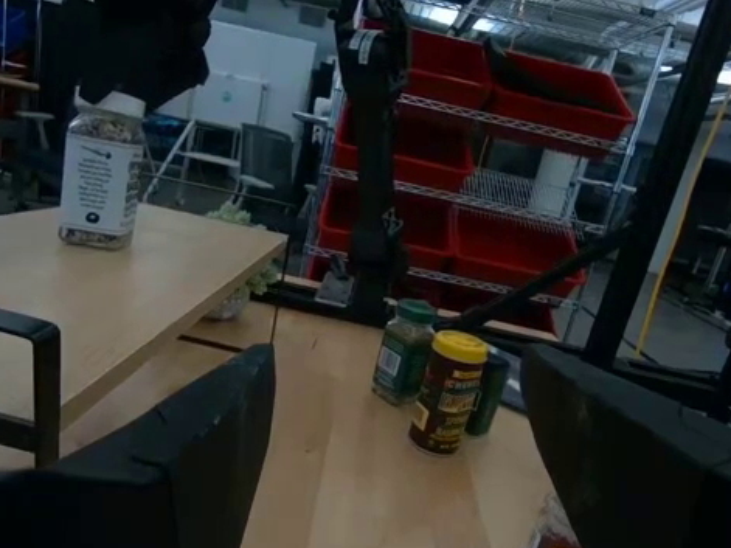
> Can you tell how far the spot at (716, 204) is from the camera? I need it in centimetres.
It's roughly 486.3 cm from the lens.
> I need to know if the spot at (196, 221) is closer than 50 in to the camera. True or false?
true
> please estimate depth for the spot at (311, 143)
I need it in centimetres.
It's about 339.0 cm away.
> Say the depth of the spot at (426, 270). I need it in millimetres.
The depth is 2267 mm.
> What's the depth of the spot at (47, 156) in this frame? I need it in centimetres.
The depth is 342.4 cm.
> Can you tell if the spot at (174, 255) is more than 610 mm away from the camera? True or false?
false
